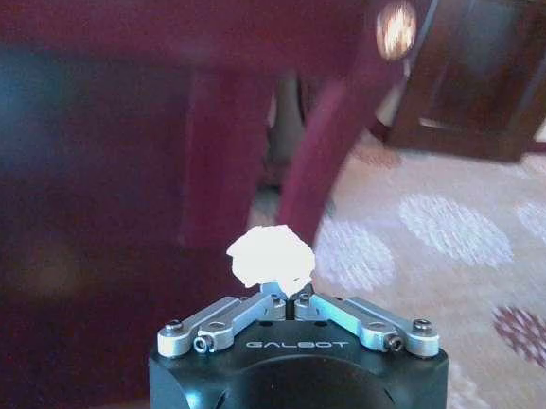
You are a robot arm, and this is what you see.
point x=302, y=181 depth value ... 52 centimeters
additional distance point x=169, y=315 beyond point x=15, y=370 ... 14 centimeters
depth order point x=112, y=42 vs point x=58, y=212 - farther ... Point x=58, y=212
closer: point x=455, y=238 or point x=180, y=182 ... Point x=180, y=182
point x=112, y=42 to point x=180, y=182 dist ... 59 centimeters
